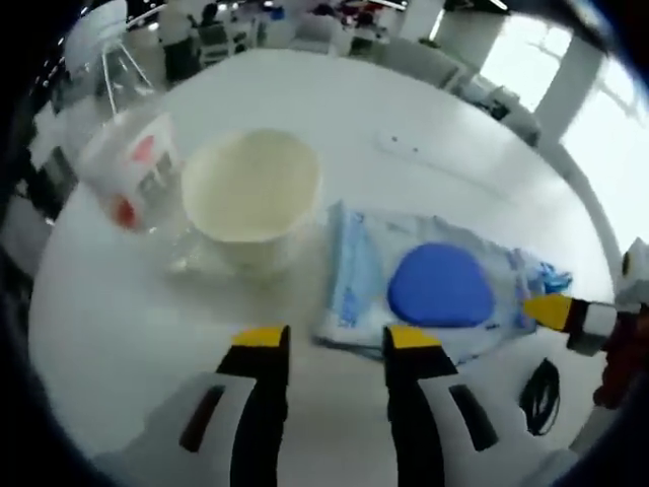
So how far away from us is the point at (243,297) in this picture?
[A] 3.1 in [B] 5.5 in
B
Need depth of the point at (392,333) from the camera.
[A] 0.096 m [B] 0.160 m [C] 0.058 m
A
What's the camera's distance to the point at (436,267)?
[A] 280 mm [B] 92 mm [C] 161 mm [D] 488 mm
C
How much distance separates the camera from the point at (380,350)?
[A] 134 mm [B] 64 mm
A
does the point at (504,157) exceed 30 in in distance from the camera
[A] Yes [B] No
B
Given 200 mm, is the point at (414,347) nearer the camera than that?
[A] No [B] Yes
B
